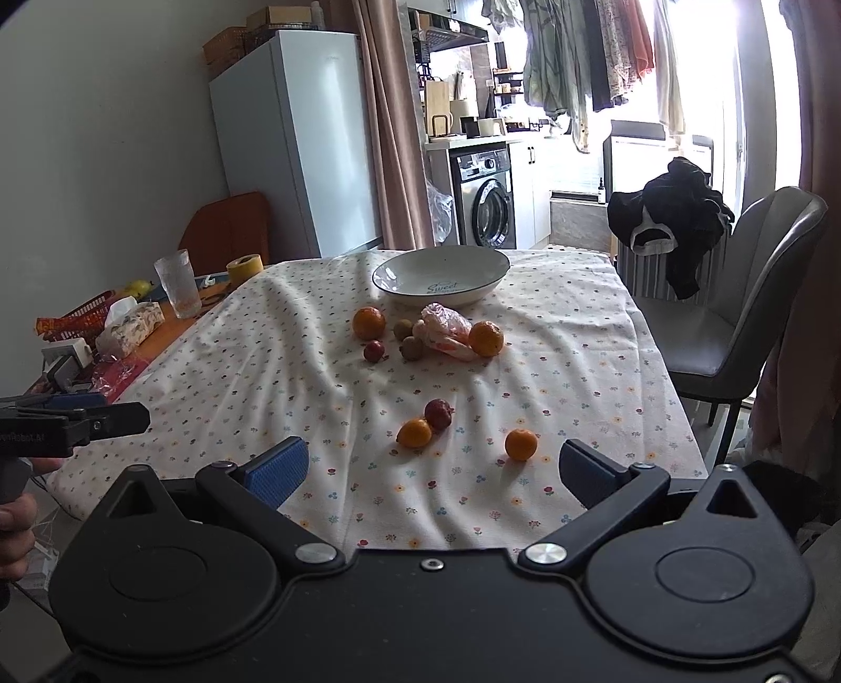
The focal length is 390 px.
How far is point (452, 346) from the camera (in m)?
0.407
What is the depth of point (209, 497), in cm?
7.3
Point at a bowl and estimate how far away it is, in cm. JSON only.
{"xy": [451, 276], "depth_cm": 61.2}
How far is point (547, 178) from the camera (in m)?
2.635
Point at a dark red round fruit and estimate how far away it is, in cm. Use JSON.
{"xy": [439, 411], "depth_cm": 32.5}
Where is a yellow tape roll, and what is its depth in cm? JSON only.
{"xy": [240, 269], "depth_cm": 74.0}
